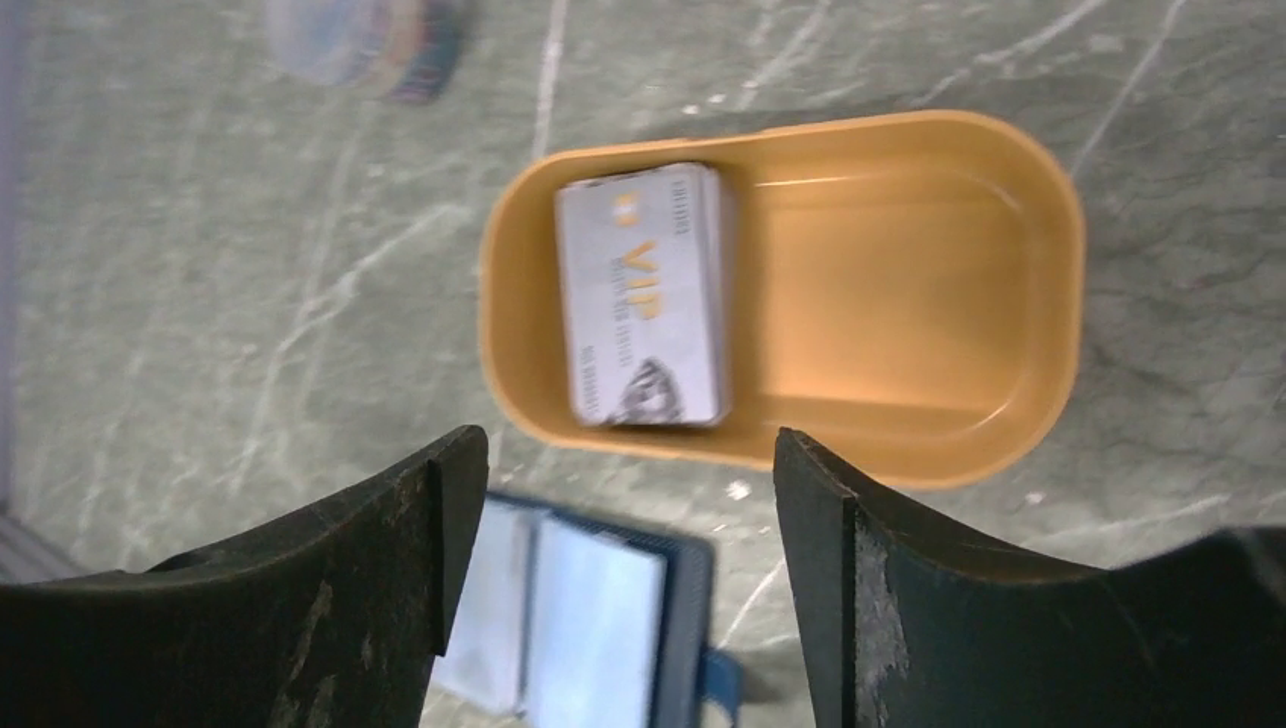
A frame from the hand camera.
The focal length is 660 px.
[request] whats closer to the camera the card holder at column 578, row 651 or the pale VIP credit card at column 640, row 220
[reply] It's the pale VIP credit card.
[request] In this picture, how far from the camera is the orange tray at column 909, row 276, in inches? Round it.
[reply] Maybe 8 in.
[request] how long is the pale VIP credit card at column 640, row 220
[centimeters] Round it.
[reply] I'd say 9 cm.
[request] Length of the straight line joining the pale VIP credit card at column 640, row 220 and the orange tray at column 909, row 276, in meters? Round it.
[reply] Around 0.09 m.
